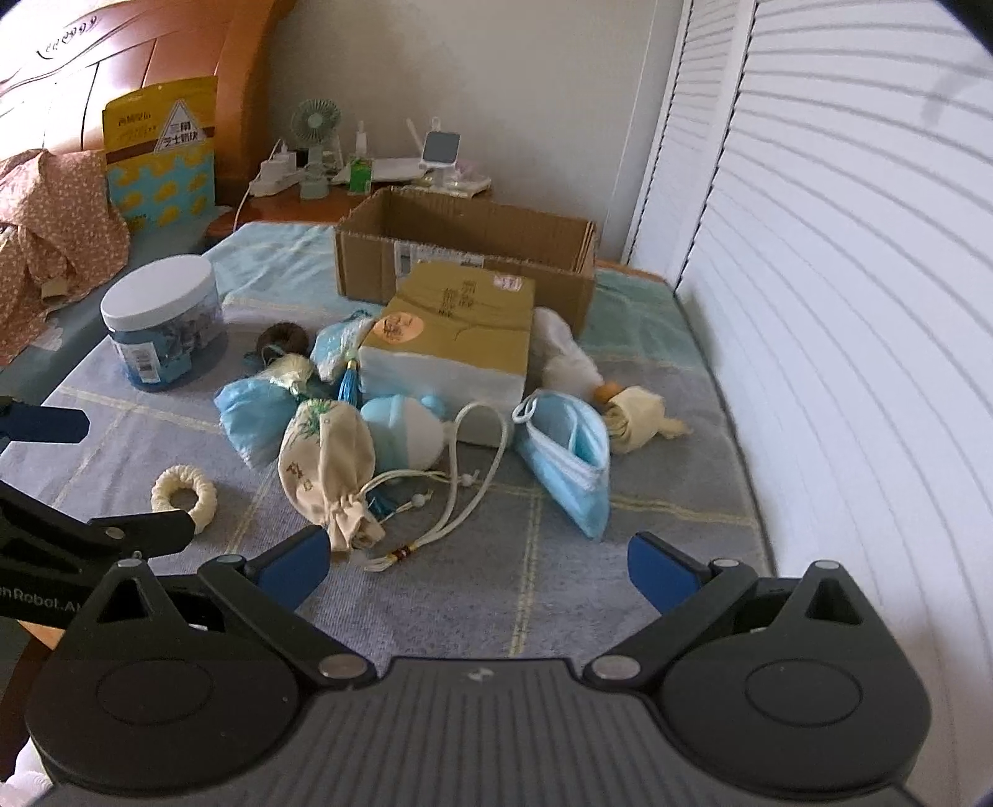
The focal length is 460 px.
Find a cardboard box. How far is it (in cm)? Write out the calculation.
Pixel: (453, 334)
Edges: (374, 327), (527, 355)
Size in pixels = √((527 − 374)² + (355 − 327)²) = 156 px
Physical size ≈ 9.2 cm
Depth = focal length × physical size / size in pixels = 460 × 9.2 / 156 = 27.1 cm
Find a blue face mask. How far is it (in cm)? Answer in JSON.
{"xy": [560, 438], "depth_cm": 25.0}
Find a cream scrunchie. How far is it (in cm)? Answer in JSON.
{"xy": [180, 477], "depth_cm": 22.6}
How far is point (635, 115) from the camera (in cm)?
79.0
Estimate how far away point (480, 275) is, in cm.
32.9
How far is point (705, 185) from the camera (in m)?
0.439
